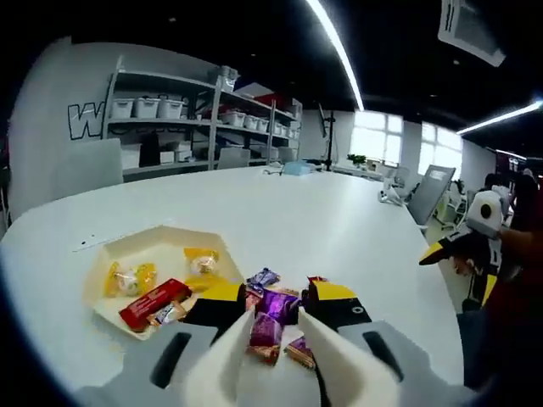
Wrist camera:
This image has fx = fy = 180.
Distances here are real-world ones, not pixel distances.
The estimated distance from the spot at pixel (369, 153) to the spot at pixel (209, 214) is 216.3 inches.
Between the spot at pixel (281, 336) and the spot at pixel (224, 80), the one that lies farther from the camera is the spot at pixel (224, 80).
Comparing the spot at pixel (237, 238) and the spot at pixel (209, 214), the more distant object is the spot at pixel (209, 214).
Judging by eye, the spot at pixel (369, 153) is 186.7 inches from the camera.
The range from the camera to the spot at pixel (200, 156) is 106.8 inches.
The estimated distance from the spot at pixel (281, 336) to the spot at pixel (429, 209) is 35.9 inches.
